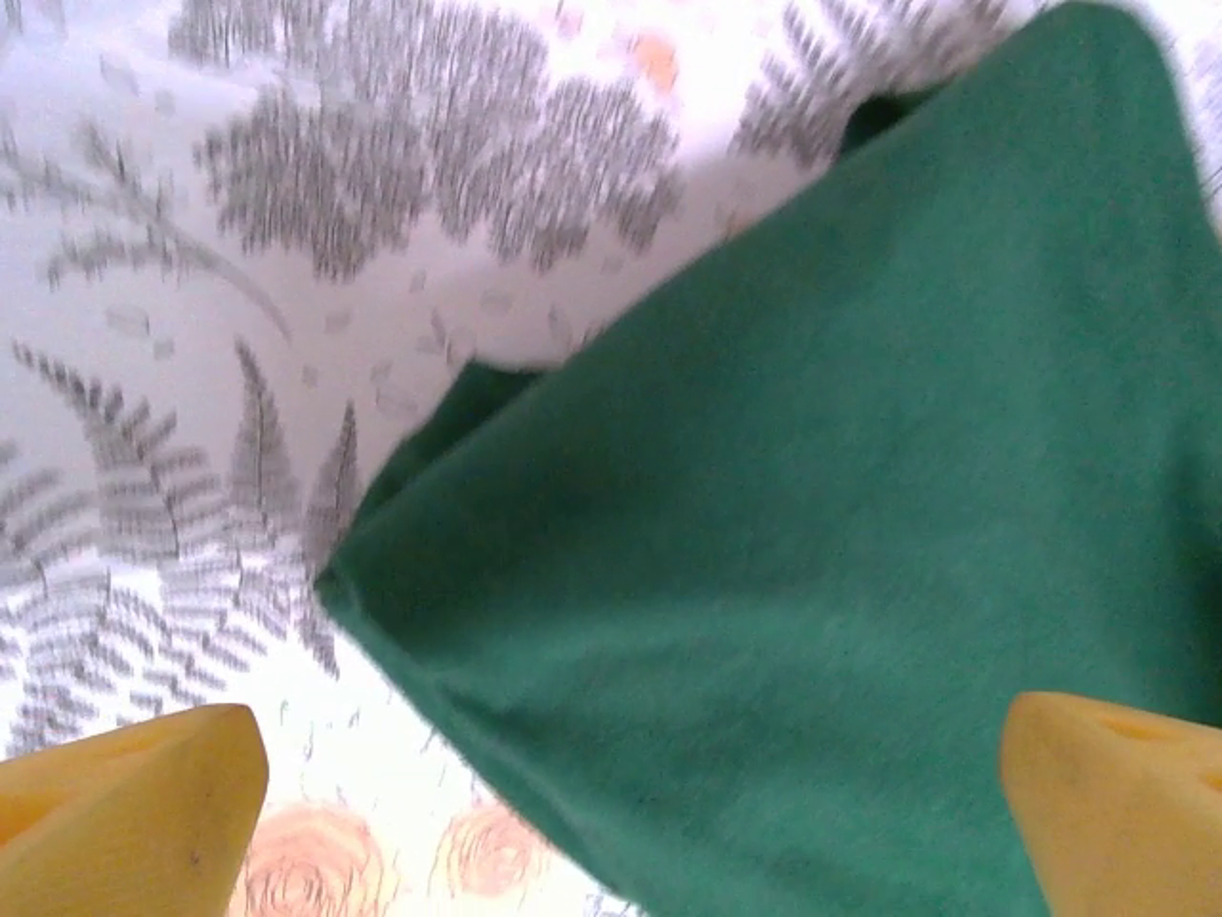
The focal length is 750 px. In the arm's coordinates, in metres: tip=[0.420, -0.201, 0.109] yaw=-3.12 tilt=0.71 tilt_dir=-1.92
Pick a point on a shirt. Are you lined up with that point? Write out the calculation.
Shirt: at (821, 518)
Going straight down, the gripper lands at: (537, 686)
Error right in the image ~ 0.064 m
Error up in the image ~ 0.035 m
Image right, in the arm's axes = (cos(yaw), sin(yaw)) = (cos(-3.12), sin(-3.12)) = (-1.000, -0.022)
Image up, in the arm's axes = (-sin(yaw), cos(yaw)) = (0.022, -1.000)
Move = error right * image right + error up * image up = 0.064 * (-1.000, -0.022) + 0.035 * (0.022, -1.000) = (-0.063, -0.036) m
Goal = tip + move = (0.420, -0.201) + (-0.063, -0.036) = (0.357, -0.237) m
Distance to move = sqrt((-0.063)**2 + (-0.036)**2) = 0.073 m
Lined up (within 0.02 m)? 0.073 >= 0.02, so no
